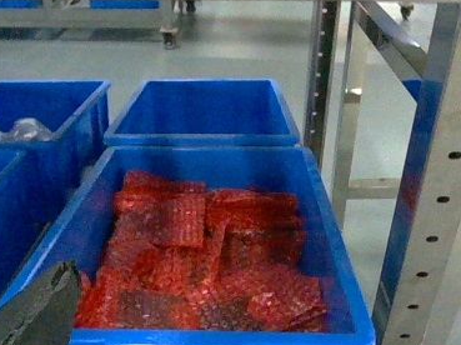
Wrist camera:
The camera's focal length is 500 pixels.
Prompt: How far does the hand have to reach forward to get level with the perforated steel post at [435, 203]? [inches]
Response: 12.7 inches

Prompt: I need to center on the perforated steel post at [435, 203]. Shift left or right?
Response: Right

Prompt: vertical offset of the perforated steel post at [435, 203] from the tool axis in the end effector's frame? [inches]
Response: Down by 8.2 inches

